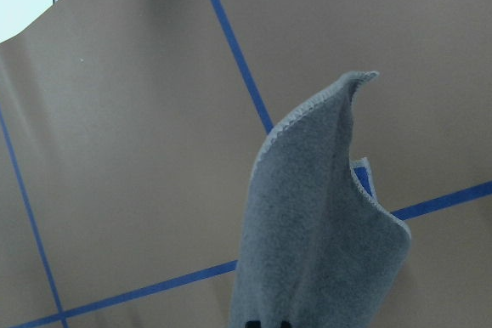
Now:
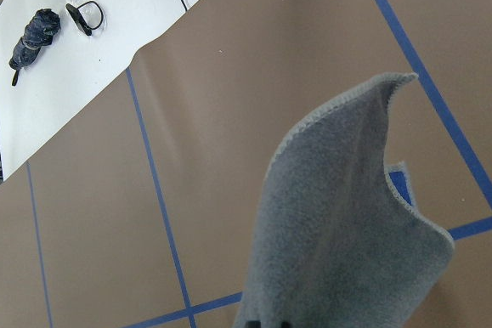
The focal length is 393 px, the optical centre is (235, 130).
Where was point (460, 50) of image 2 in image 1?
[289, 89]
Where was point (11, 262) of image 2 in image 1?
out of view
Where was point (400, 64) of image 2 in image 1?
[243, 95]
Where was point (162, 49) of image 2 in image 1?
[21, 49]
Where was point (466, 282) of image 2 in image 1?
hidden
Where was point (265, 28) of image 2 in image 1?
[125, 42]
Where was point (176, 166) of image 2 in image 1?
[42, 174]
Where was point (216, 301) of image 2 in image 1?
[86, 305]
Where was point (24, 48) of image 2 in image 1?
out of view
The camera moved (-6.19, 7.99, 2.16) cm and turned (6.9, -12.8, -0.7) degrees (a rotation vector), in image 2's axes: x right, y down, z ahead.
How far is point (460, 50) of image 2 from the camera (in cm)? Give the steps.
Same point in image 1: (289, 89)
Lens distortion: small
Without the rotation = (289, 89) rotated by (-6.9, 12.8, 0.7) degrees = (383, 137)
Parallax in y = 137 − 50 = 87 px
Pixels from centre = 137 − 130 = 7 px
Depth = (focal length × move down − pixels from centre × move ahead) / parallax = (393 × 7.99 − 7 × 2.16) / 87 = (3140.07 − 15.12) / 87 = 3124.95 / 87 = 35.9 cm
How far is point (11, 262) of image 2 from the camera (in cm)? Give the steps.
Same point in image 1: out of view, so can't triangulate
Estimated depth ≈ 91.1 cm
